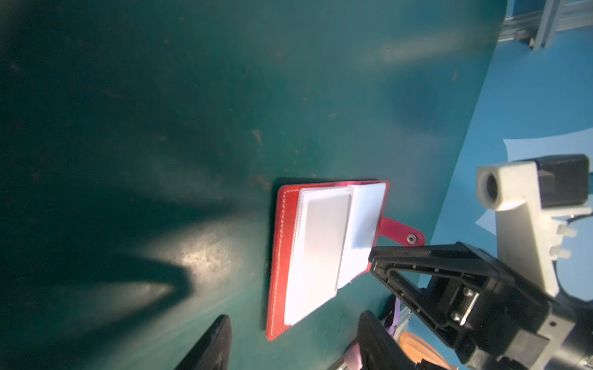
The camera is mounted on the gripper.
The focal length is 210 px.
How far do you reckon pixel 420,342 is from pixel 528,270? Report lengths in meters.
approximately 0.494 meters
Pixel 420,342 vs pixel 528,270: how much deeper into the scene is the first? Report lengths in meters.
approximately 0.369 meters
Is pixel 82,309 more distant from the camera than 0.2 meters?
no
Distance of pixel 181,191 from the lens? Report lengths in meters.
approximately 0.086 meters
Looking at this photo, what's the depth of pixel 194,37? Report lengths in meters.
approximately 0.075 meters
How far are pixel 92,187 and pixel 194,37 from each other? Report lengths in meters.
approximately 0.060 meters
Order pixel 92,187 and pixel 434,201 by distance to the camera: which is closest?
pixel 92,187
